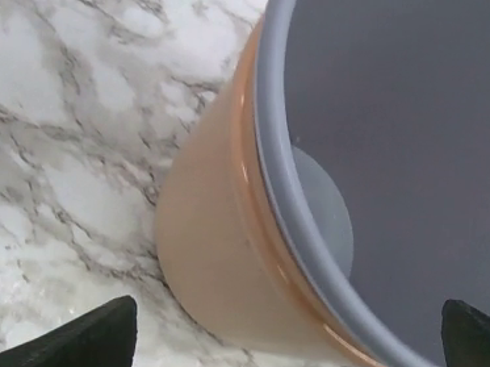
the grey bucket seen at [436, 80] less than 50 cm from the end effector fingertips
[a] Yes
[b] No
a
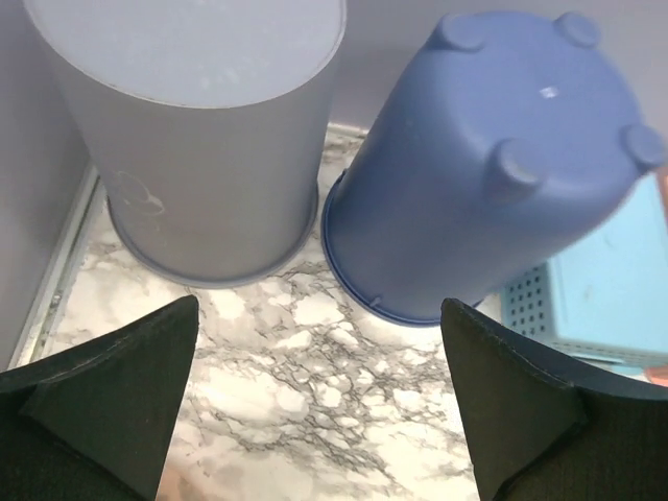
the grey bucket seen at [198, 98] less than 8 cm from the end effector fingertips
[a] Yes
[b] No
b
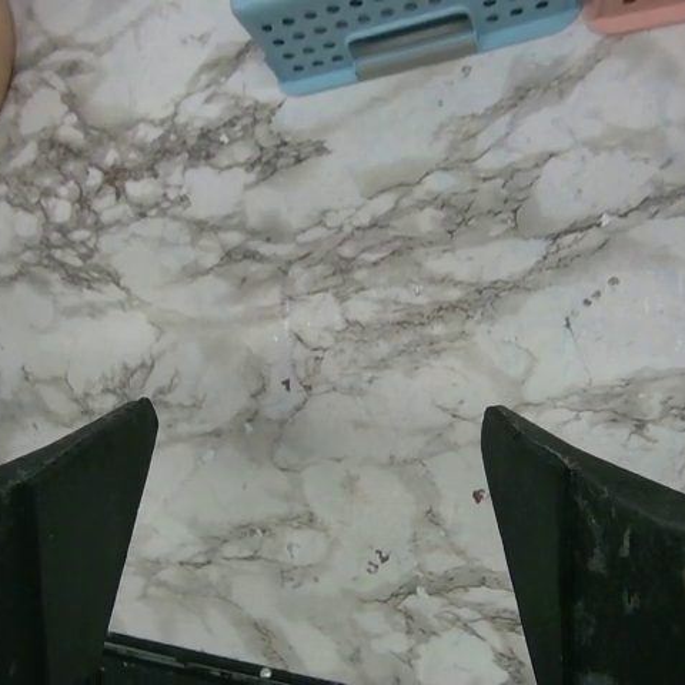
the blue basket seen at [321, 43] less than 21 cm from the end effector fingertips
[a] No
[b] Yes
a
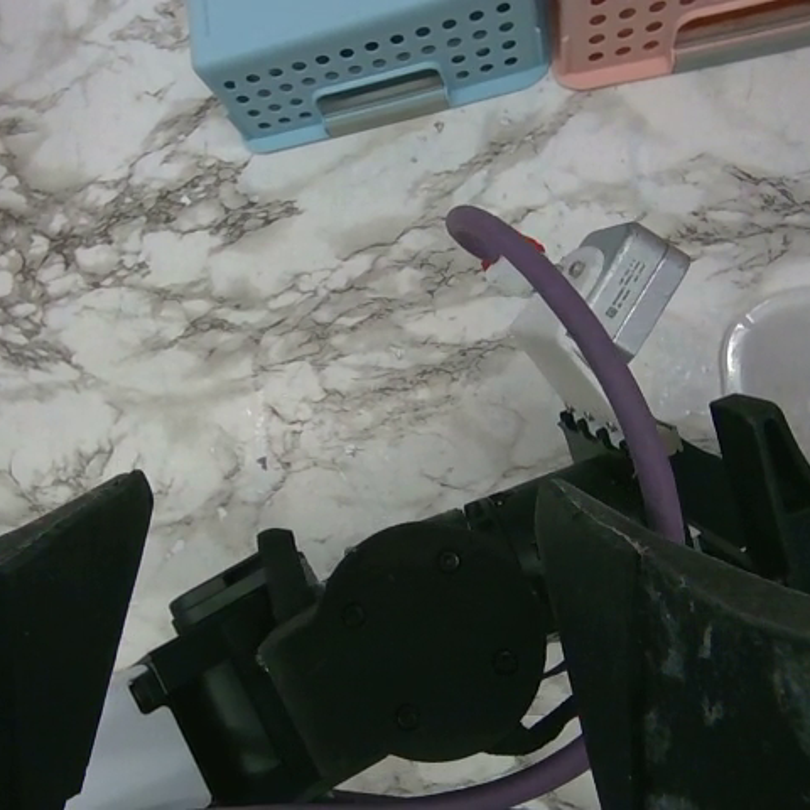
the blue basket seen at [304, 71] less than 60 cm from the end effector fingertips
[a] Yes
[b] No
a
